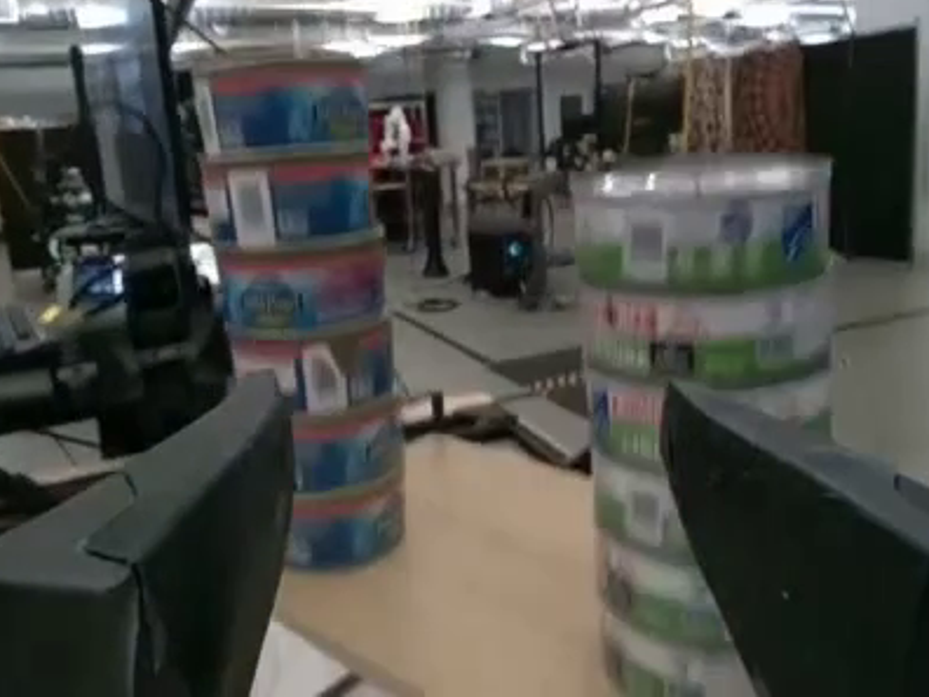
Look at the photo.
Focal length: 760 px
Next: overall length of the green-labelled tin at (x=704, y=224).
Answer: 3.0 inches
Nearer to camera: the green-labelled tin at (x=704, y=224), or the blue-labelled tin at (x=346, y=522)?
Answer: the green-labelled tin
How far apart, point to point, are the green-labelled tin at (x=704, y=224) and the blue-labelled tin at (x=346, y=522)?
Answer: 9.3 inches
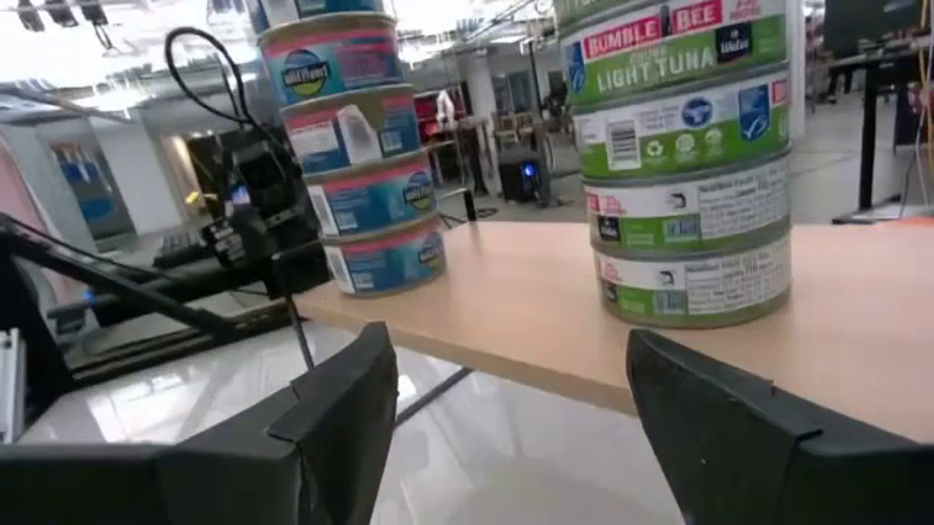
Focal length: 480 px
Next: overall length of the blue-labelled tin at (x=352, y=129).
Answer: 3.1 inches
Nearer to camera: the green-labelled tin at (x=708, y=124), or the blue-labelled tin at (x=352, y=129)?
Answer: the green-labelled tin
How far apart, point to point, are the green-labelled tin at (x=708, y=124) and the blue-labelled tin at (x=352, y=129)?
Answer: 7.6 inches
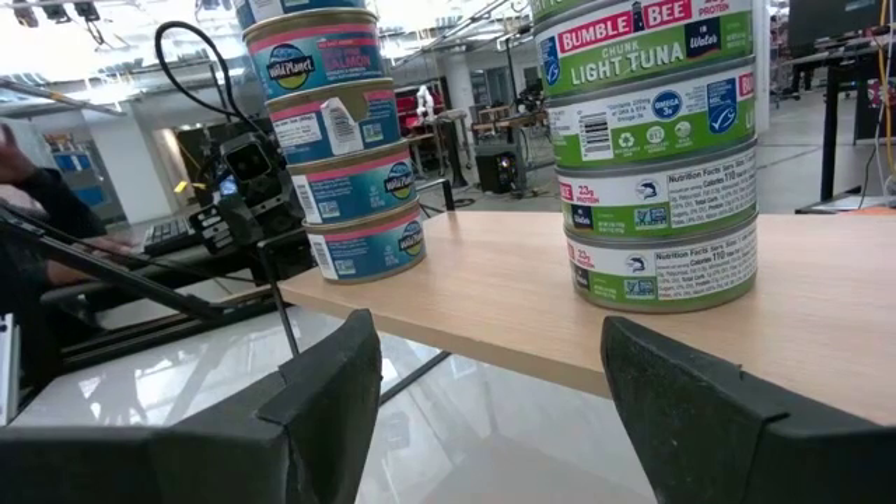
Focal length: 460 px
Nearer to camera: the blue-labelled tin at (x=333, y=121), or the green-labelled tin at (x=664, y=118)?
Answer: the green-labelled tin
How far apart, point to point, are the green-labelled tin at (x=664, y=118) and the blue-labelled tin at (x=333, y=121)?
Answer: 7.4 inches
